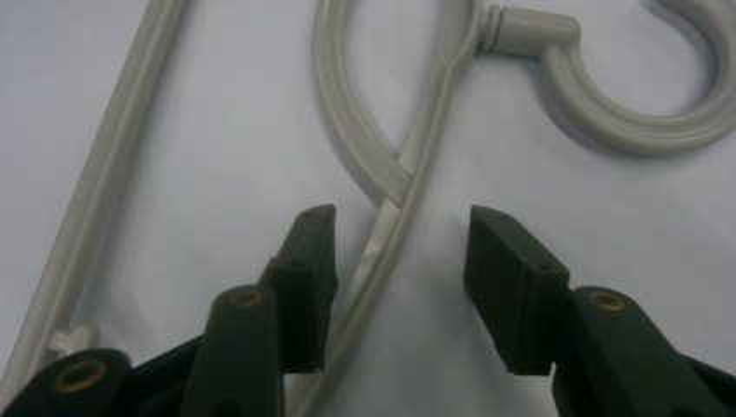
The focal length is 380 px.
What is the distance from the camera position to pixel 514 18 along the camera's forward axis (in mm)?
114

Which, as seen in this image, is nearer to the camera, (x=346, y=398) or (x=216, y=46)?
(x=346, y=398)

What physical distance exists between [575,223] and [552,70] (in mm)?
46

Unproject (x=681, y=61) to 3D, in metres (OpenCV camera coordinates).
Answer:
(0.100, -0.047, 0.119)

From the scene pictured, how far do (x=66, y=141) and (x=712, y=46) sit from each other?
208mm

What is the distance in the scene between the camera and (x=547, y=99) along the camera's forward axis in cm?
11.8

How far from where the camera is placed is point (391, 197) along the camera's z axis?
0.360 feet

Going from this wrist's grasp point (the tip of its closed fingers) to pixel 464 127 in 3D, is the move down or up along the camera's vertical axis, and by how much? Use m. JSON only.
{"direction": "up", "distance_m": 0.032}

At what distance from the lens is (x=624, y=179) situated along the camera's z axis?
0.368 feet

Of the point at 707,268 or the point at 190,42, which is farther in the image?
the point at 190,42

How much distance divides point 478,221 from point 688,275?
71 millimetres

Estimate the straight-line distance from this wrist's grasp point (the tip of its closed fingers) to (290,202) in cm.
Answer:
3.3

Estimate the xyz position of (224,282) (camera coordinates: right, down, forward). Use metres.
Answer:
(-0.042, 0.022, 0.111)

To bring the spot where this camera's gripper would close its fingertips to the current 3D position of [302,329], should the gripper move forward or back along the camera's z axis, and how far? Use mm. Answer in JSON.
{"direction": "back", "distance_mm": 43}

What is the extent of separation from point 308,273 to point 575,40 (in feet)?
0.348

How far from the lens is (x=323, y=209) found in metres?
0.093

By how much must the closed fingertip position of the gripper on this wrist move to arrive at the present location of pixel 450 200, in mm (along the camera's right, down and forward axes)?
(16, -9, 1)

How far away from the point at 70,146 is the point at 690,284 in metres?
0.193

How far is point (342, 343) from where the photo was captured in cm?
10.2

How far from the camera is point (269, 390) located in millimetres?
47

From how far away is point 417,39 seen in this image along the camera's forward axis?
12.5 centimetres

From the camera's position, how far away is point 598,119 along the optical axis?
11.0 centimetres

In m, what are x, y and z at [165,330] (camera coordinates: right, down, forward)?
(-0.058, 0.035, 0.108)
